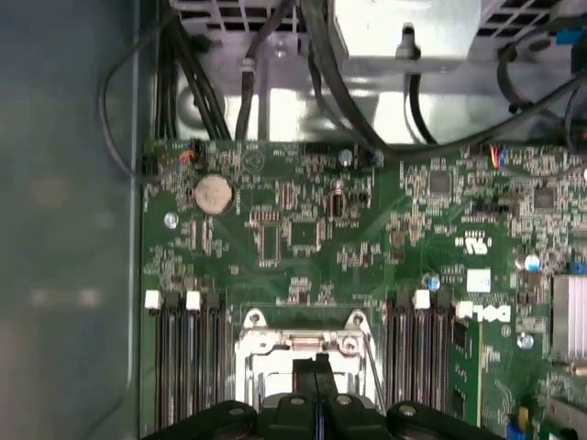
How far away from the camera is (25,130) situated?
11.3cm

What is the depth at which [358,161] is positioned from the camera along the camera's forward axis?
19.8 cm

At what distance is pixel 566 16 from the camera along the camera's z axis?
7.13 inches

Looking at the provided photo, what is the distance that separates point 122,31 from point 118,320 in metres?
0.142

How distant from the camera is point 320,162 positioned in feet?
0.652

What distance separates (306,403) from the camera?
106mm

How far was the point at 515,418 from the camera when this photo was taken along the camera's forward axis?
0.647 ft

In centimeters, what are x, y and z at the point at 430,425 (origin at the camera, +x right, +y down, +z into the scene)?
(3.7, 5.4, 9.6)

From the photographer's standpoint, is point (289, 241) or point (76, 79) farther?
point (289, 241)

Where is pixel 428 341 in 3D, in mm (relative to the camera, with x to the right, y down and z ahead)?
(73, 63, 194)

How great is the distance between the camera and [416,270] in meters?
0.198

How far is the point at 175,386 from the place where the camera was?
0.642ft

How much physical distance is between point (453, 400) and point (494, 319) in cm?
4.9

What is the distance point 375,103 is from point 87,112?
0.492ft

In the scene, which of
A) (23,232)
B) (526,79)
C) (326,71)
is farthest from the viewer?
(526,79)

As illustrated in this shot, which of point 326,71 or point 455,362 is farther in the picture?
point 455,362

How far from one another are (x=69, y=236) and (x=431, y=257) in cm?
17.3

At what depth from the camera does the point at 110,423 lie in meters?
0.172

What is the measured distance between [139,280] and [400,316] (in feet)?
0.464

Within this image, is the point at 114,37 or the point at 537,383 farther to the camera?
the point at 537,383

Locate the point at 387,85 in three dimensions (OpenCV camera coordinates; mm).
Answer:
(56, -81, 213)

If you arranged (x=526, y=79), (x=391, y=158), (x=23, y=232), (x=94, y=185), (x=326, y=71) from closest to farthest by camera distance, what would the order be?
(x=23, y=232)
(x=326, y=71)
(x=94, y=185)
(x=391, y=158)
(x=526, y=79)

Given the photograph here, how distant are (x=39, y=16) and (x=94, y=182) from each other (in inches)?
2.46
